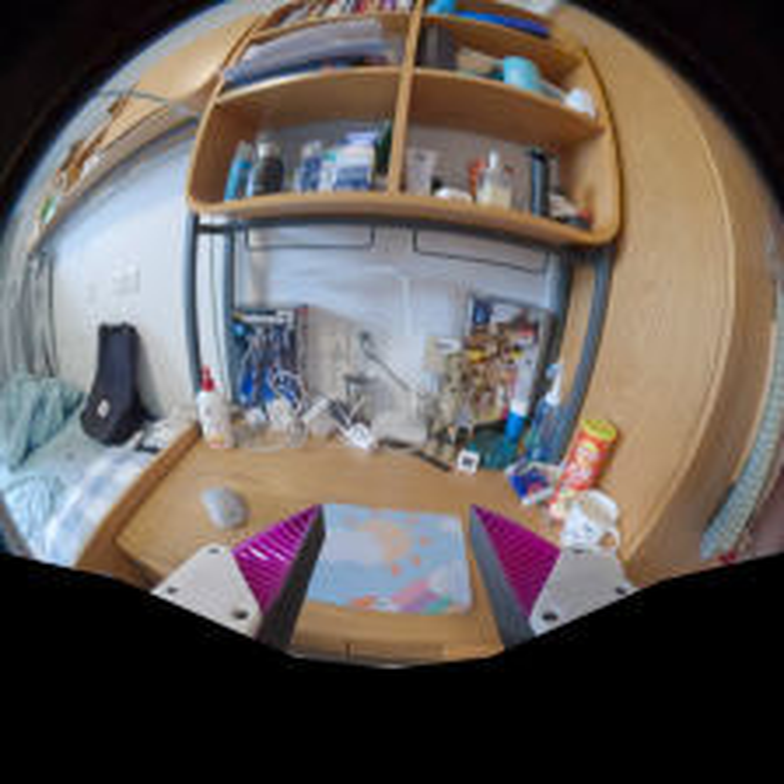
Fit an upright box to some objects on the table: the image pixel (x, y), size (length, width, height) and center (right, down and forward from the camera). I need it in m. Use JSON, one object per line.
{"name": "white computer mouse", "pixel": [225, 505], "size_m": [0.094, 0.065, 0.037], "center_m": [-0.305, 0.211, 0.459]}

